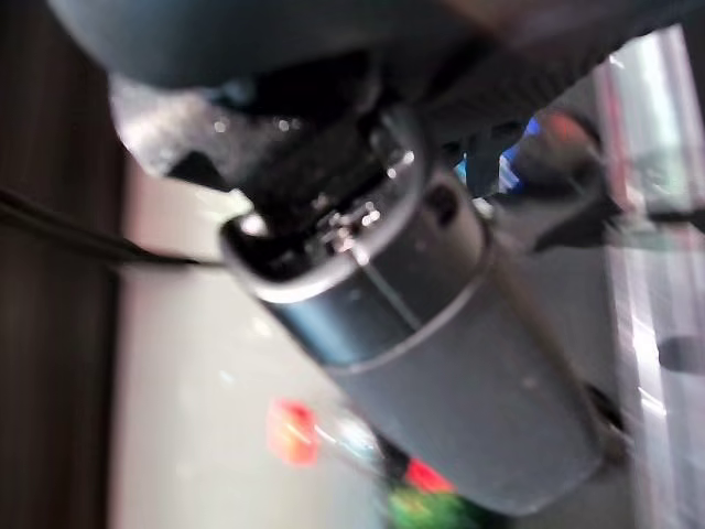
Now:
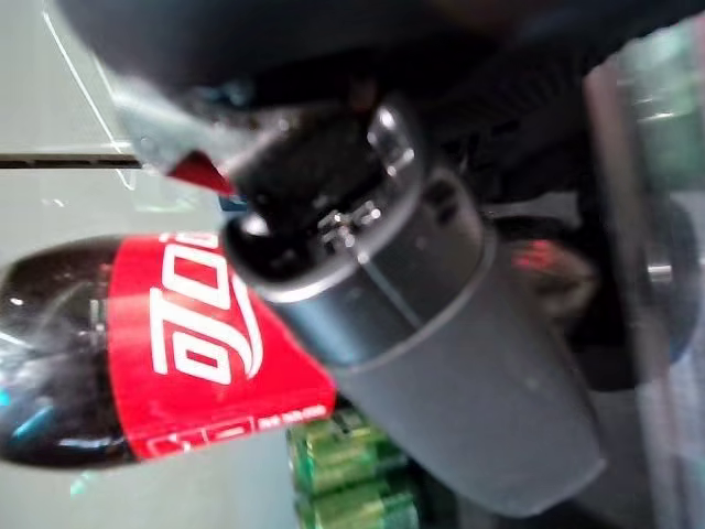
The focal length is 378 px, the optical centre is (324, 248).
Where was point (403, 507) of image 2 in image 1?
hidden
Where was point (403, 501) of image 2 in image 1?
hidden
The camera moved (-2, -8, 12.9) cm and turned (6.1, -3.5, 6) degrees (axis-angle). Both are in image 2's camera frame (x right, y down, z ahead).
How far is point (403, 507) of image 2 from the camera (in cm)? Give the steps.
Match in image 1: hidden, so can't triangulate
Estimated depth ≈ 30.2 cm
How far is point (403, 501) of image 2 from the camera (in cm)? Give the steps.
Match in image 1: hidden, so can't triangulate
Estimated depth ≈ 30.3 cm
